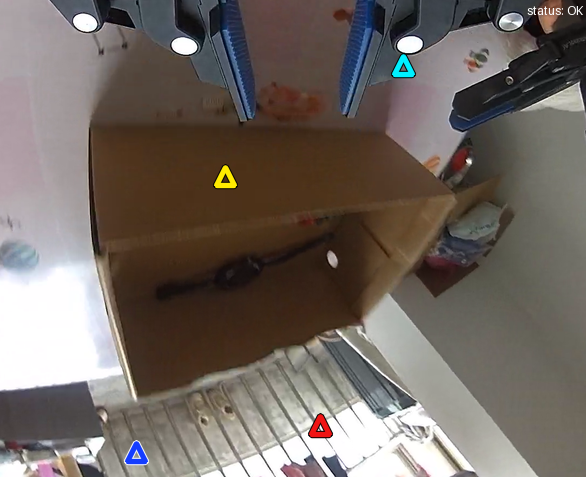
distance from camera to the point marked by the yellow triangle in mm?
202 mm.
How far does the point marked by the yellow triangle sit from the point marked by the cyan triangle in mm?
229 mm.
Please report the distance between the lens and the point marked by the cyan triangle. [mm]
297 mm.
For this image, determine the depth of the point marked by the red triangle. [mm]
2298 mm.
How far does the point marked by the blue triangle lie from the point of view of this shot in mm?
1790 mm.
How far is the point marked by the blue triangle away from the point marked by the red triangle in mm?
1363 mm.
